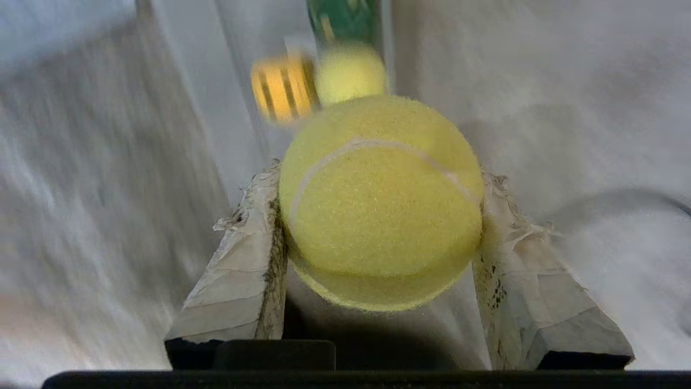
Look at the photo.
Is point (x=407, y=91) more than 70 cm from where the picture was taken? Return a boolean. False
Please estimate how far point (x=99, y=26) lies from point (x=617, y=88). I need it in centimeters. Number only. 53.4
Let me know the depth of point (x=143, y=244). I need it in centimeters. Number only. 56.9
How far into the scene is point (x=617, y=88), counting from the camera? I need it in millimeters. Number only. 327
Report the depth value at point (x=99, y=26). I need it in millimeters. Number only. 376
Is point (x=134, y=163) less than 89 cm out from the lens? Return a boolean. True
